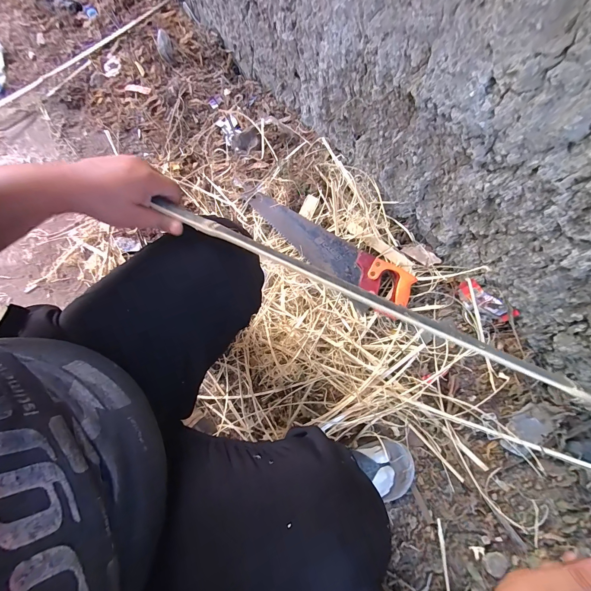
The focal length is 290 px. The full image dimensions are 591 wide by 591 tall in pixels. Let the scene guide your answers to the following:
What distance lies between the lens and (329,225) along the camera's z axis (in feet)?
2.463

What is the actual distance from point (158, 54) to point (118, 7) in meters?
0.368

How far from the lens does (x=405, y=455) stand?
2.066 ft

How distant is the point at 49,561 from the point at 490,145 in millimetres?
690

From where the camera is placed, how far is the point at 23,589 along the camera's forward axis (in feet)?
0.551

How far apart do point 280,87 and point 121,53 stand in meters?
0.672

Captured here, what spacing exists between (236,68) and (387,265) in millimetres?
933

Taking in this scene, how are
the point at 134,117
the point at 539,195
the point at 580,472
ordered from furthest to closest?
the point at 134,117 → the point at 580,472 → the point at 539,195

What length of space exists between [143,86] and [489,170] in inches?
44.49

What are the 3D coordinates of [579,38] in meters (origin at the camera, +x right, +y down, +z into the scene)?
(0.322, -0.291, 0.327)

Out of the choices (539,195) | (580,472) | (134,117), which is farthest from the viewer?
(134,117)

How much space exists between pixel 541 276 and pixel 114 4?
1.692 meters

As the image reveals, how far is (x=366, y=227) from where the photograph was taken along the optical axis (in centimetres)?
72.9

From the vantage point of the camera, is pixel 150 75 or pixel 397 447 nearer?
pixel 397 447

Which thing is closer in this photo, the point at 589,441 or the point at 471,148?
the point at 471,148

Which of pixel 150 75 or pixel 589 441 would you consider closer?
pixel 589 441

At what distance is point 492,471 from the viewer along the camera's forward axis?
61.0 cm

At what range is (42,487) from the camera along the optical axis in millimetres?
200

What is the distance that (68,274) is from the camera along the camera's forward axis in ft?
2.814

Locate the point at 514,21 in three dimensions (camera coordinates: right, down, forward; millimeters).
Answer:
(273, -342, 361)

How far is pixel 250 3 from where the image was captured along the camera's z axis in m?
0.768

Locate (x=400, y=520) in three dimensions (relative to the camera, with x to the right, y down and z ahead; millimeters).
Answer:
(226, 484, 623)

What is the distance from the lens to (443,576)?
1.938ft
